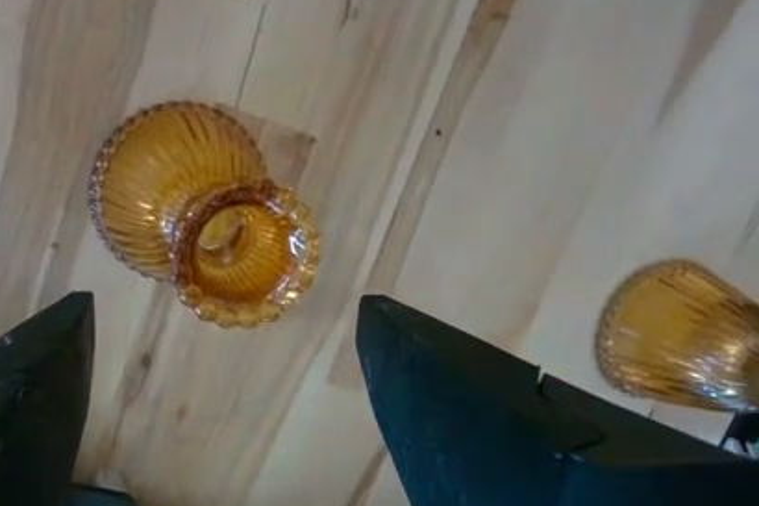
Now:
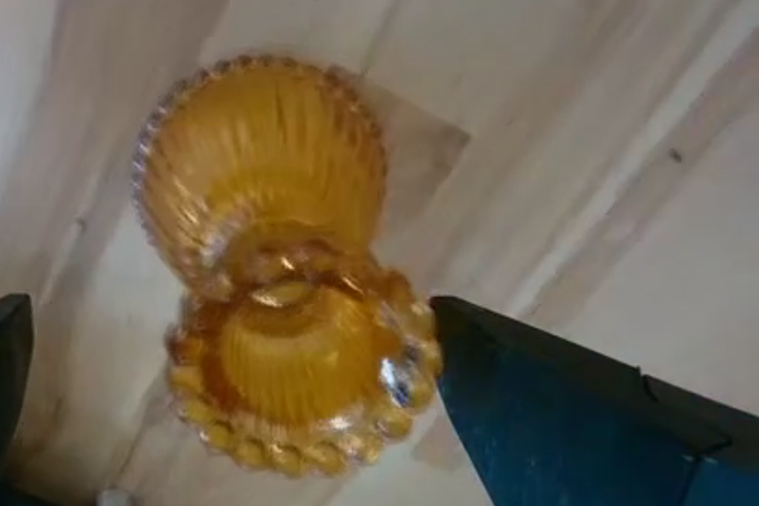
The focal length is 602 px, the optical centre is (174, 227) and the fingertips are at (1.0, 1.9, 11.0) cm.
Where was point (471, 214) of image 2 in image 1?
[327, 189]
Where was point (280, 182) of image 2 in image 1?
[201, 178]
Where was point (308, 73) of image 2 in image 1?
[202, 109]
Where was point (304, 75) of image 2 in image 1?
[200, 110]
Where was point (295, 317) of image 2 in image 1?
[232, 254]
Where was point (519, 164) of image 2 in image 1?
[349, 151]
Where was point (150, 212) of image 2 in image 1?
[111, 223]
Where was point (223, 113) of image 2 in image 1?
[153, 143]
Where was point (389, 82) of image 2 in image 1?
[255, 110]
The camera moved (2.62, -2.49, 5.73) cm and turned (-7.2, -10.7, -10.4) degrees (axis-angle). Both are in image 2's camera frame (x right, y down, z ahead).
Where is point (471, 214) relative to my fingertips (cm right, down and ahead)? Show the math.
Match in image 1: (327, 189)
Lens distortion: small
Corrected for the turn = (327, 189) rotated by (7.2, 10.7, 10.4) degrees = (469, 149)
Shift in y = 149 − 214 = -65 px
Pixels from centre = 149 − 227 = -78 px
Depth = (focal length × move down − pixels from centre × move ahead) / shift = (602 × (-2.49) − (-78) × 5.73) / (-65) = (-1498.98 − (-446.94)) / (-65) = -1052.04 / (-65) = 16.2 cm
Right of the camera = (x − centre x) × depth / focal length = (471 − 174) × 16.2 / 602 = 8.0 cm
Down from the camera = (y − centre y) × depth / focal length = (214 − 227) × 16.2 / 602 = -0.3 cm
From the fingertips = (right, down, depth) − fingertips = (8.0, -0.3, 16.2) − (1.0, 1.9, 11.0) = (7.0, -2.2, 5.2) cm
Between the fingers? no
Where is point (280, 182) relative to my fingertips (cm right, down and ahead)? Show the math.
Match in image 1: (201, 178)
Lens distortion: small
Corrected for the turn = (201, 178) rotated by (7.2, 10.7, 10.4) degrees = (333, 115)
Shift in y = 115 − 182 = -67 px
Pixels from centre = 115 − 227 = -112 px
Depth = (focal length × move down − pixels from centre × move ahead) / shift = (602 × (-2.49) − (-112) × 5.73) / (-67) = (-1498.98 − (-641.76)) / (-67) = -857.22 / (-67) = 12.8 cm
Right of the camera = (x − centre x) × depth / focal length = (280 − 174) × 12.8 / 602 = 2.3 cm
Down from the camera = (y − centre y) × depth / focal length = (182 − 227) × 12.8 / 602 = -1.0 cm
From the fingertips = (right, down, depth) − fingertips = (2.3, -1.0, 12.8) − (1.0, 1.9, 11.0) = (1.3, -2.9, 1.8) cm
Between the fingers? no
